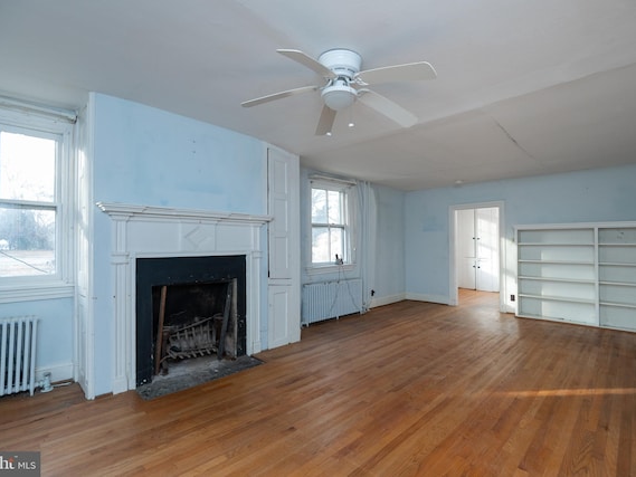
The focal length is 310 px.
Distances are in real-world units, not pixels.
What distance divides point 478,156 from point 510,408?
10.6ft

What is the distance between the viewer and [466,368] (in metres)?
3.25

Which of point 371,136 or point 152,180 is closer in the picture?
point 152,180

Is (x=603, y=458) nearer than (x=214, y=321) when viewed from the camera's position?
Yes

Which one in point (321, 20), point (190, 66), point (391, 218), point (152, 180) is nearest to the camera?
point (321, 20)

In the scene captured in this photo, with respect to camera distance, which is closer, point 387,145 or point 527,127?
point 527,127

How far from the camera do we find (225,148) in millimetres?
3446

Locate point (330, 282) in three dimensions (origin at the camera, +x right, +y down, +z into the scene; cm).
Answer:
(22, 76, 542)

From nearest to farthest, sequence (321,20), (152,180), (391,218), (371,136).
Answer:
(321,20) < (152,180) < (371,136) < (391,218)

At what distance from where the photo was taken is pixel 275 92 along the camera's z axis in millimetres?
2568

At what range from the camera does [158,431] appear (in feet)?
7.14

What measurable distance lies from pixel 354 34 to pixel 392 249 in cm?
546

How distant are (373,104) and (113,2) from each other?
165cm

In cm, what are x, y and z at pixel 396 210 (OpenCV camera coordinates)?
(178, -63, 704)

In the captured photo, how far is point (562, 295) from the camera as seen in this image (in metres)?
5.18

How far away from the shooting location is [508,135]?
353cm

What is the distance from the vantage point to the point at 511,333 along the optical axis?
4491 millimetres

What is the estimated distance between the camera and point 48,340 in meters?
2.90

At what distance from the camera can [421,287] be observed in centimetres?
699

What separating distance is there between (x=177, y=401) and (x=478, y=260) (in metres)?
8.52

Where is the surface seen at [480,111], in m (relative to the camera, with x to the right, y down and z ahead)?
(1.52, -1.19, 2.90)

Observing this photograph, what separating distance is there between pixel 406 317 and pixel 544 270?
8.28 feet

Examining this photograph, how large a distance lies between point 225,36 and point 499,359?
401 cm
